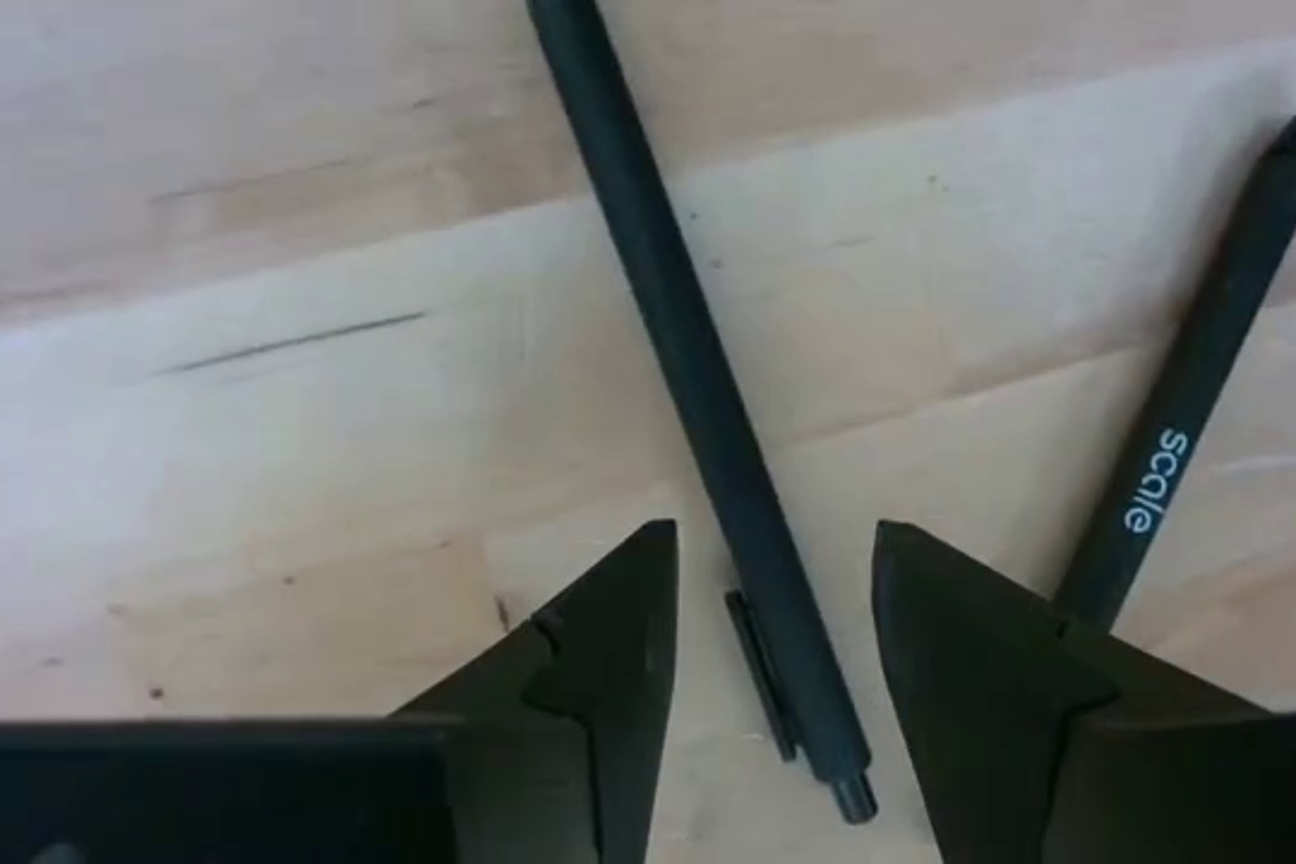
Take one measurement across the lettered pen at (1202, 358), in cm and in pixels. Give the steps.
True size: about 1.0 cm
Endpoints: (1171, 344), (1230, 371)
Apparent size = sqrt((1230 - 1171)^2 + (371 - 344)^2) = 65 px
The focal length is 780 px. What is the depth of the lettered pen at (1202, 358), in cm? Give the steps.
Depth = focal length * true size / apparent size = 780 * 1.0 / 65 = 12.0 cm
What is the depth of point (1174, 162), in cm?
13.4
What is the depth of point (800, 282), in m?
0.123
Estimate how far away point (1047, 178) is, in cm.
13.0
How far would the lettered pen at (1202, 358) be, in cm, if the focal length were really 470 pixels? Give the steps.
Depth = focal length * true size / apparent size = 470 * 1.0 / 65 = 7.2 cm
